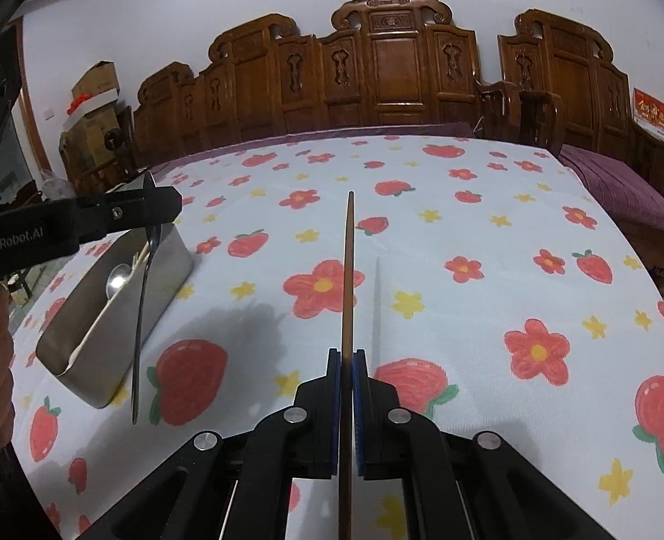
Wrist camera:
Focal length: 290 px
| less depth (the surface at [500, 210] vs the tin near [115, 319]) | The tin near [115, 319] |
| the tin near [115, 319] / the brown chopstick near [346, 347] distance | 20.9 cm |
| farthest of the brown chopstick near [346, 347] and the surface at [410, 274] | The surface at [410, 274] |
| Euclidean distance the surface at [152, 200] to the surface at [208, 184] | 46.4 cm |
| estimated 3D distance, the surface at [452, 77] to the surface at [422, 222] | 105.4 cm |
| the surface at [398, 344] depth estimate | 18.8 cm |
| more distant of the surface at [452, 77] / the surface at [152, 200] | The surface at [452, 77] |
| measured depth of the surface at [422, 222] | 29.6 cm |
